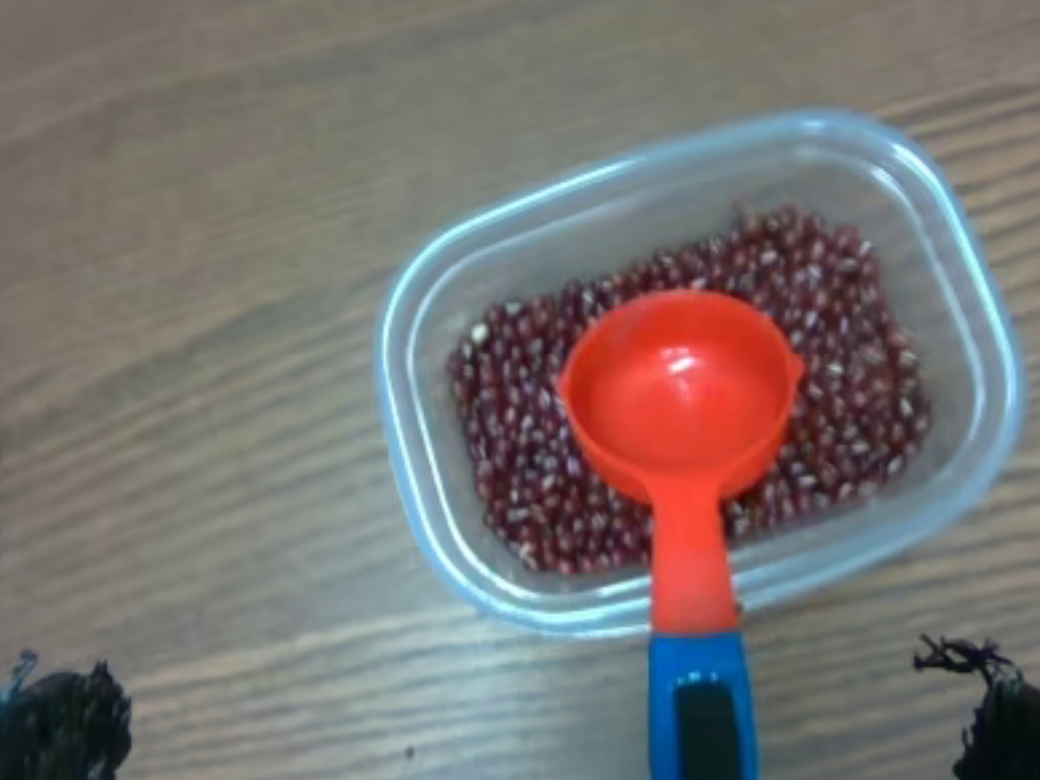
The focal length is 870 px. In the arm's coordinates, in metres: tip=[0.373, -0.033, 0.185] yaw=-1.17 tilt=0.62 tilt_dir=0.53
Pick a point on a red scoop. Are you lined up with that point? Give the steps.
Red scoop: at (687, 408)
Where the gripper would land if lowered straight down: (600, 634)
Gap right in the image ≈ 0.024 m
Gap up in the image ≈ 0.062 m
Image right, in the arm's axes = (cos(yaw), sin(yaw)) = (cos(-1.17), sin(-1.17)) = (0.390, -0.921)
Image up, in the arm's axes = (-sin(yaw), cos(yaw)) = (0.921, 0.390)
Move = gap right * image right + gap up * image up = 0.024 * (0.390, -0.921) + 0.062 * (0.921, 0.390) = (0.066, 0.002) m
Target = tip + move = (0.373, -0.033) + (0.066, 0.002) = (0.439, -0.031) m
Distance to move = sqrt(0.066^2 + 0.002^2) = 0.066 m
Lined up (within 0.02 m)? 0.066 >= 0.02, so no
